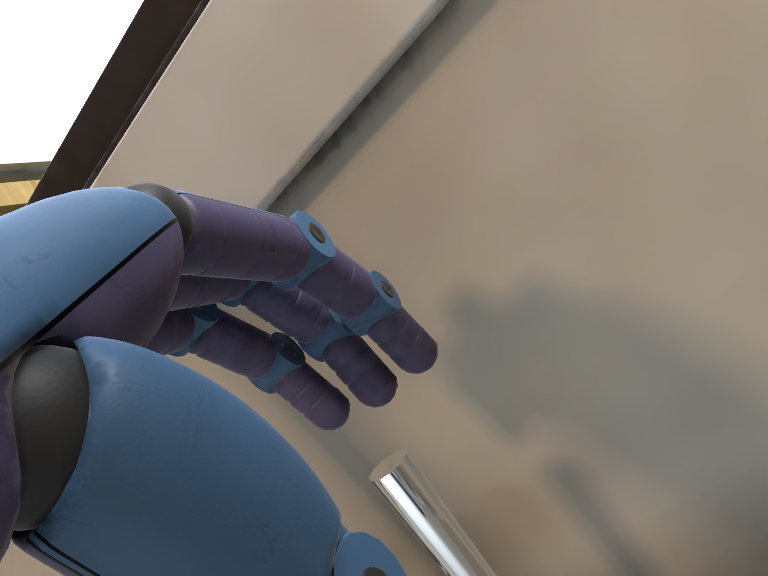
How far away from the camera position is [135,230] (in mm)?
112

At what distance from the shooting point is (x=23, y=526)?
3.24 inches

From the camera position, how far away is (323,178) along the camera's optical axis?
0.879 feet

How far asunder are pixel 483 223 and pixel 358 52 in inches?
2.87

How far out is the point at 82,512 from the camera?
0.261 feet

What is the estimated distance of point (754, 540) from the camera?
260 millimetres

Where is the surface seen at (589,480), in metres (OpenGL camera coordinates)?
(0.081, -0.076, -0.276)

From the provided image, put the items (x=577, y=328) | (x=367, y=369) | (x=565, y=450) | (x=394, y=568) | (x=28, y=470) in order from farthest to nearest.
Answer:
(x=565, y=450) > (x=577, y=328) > (x=367, y=369) > (x=394, y=568) > (x=28, y=470)

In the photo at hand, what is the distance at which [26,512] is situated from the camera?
0.262ft

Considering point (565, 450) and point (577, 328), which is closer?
point (577, 328)

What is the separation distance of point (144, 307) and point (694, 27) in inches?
6.94

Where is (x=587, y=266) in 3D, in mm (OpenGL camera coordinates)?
(70, 7, -242)

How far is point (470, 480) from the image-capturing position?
0.299 metres

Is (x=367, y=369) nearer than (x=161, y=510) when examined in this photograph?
No

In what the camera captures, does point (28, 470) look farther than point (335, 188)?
No

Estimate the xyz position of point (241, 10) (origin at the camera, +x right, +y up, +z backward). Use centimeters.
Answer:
(-4.8, 9.4, -23.7)

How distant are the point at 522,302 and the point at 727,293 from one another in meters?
0.068

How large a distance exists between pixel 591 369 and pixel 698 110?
97 mm

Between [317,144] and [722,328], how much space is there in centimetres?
15.2

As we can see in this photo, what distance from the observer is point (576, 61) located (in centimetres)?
21.8

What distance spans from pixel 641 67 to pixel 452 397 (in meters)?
0.143

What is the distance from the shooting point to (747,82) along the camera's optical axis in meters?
0.203

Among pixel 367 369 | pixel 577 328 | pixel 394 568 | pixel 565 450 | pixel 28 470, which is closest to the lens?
pixel 28 470
